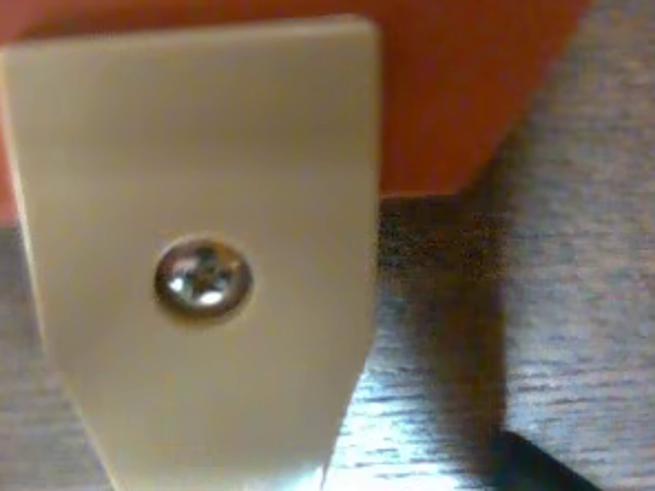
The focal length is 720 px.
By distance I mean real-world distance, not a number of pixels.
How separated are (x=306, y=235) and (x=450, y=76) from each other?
20mm

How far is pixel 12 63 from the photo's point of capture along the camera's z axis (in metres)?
0.059

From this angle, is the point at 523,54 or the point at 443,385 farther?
the point at 443,385

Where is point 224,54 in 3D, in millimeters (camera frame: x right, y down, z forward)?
(-9, -17, 61)

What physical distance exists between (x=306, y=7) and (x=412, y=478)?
6.9cm

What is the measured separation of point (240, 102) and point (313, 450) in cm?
3.9

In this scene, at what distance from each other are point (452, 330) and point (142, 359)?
0.137ft

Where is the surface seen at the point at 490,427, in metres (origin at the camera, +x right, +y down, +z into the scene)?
(0.021, 0.024, 0.103)

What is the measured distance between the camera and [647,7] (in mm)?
83

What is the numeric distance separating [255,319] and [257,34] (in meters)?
0.028

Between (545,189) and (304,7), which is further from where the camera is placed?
(545,189)

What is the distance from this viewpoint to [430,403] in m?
0.100

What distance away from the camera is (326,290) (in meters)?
0.071

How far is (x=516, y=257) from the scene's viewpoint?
9.3cm

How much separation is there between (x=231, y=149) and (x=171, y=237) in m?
0.010

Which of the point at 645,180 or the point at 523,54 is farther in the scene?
the point at 645,180

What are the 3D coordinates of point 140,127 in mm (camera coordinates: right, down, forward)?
(-17, -11, 62)

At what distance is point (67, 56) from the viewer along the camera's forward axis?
2.33 inches

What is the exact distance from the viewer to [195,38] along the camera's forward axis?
0.061m

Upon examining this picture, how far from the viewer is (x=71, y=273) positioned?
67 millimetres

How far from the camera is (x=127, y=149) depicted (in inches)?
2.48
